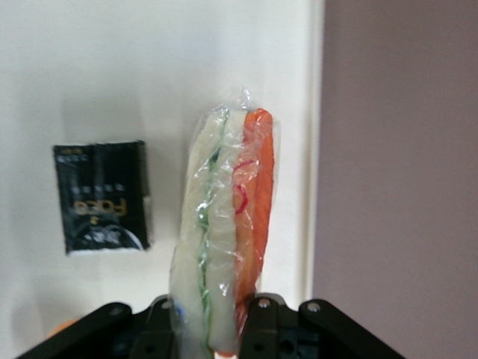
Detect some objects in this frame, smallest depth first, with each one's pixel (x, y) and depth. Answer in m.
- orange object: [253, 173]; 0.135 m
- black packet: [104, 192]; 0.180 m

